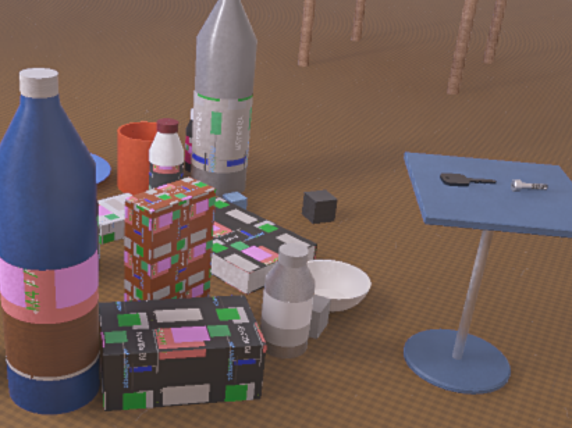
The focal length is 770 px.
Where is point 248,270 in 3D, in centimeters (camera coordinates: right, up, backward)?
(-4.5, -6.7, -91.6)

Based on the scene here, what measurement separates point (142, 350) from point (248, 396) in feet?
0.395

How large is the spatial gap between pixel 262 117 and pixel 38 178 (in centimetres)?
99.3

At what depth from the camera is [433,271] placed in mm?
1027

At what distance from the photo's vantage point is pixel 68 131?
61.2 centimetres

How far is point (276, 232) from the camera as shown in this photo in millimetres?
1016

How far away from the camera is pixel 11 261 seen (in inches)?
24.66

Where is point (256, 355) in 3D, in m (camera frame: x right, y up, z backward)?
(-0.028, -0.134, -0.721)

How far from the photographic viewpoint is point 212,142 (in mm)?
1145

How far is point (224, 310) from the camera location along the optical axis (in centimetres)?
76.4

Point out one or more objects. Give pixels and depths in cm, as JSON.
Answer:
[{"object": "block", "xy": [319, 206], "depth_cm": 111.5}, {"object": "box", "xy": [170, 241], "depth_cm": 76.7}, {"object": "bottle", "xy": [223, 95], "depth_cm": 111.4}]

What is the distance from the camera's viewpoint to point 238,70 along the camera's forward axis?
1105 millimetres

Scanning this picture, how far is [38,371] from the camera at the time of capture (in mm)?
668
